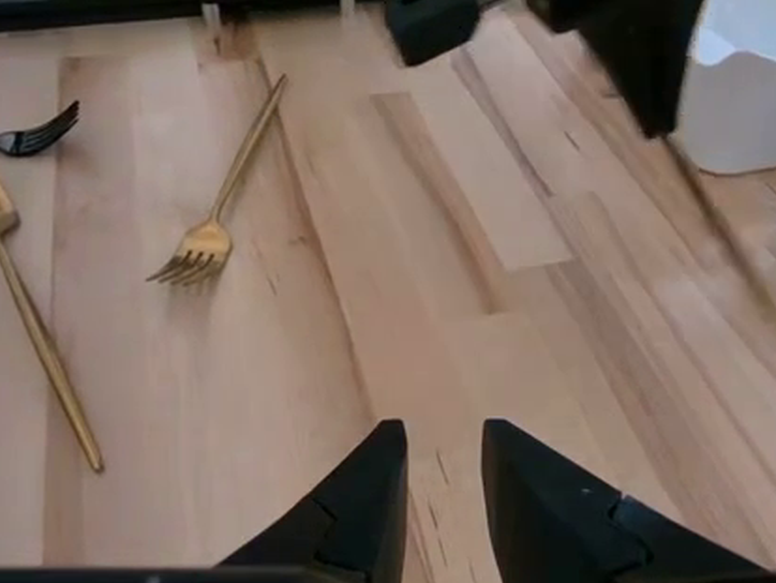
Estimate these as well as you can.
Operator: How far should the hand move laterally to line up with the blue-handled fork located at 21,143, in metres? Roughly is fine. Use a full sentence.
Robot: Relative to the jaws, the side-to-side position of the blue-handled fork located at 21,143 is 0.23 m left.
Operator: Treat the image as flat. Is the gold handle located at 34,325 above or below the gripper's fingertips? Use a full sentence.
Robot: In the image, the gold handle located at 34,325 is above the gripper's fingertips.
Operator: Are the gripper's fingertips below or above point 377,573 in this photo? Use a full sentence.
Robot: In the photo, the gripper's fingertips are above point 377,573.
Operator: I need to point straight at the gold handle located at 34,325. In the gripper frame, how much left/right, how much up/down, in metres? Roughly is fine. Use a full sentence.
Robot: The in-plane displacement from the gripper axis to the gold handle located at 34,325 amounts to 0.18 m left and 0.04 m down.
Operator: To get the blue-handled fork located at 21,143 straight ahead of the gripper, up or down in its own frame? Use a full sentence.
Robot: In the gripper's own frame, the vertical direction toward the blue-handled fork located at 21,143 is up.
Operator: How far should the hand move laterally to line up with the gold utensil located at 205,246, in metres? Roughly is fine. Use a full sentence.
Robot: Relative to the jaws, the side-to-side position of the gold utensil located at 205,246 is 0.11 m left.
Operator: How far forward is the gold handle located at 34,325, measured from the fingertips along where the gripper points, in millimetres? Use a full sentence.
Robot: The remaining forward travel before the fingers are even with the gold handle located at 34,325 is 173 mm.
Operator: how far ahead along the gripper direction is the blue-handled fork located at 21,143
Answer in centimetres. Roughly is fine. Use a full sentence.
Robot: In the pointing direction, the distance still to close between the jaws and the blue-handled fork located at 21,143 is 28 cm.
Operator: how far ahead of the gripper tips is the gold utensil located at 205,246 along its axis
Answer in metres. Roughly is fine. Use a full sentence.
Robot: For the fingertips to be even with the gold utensil located at 205,246, the arm must advance 0.22 m.
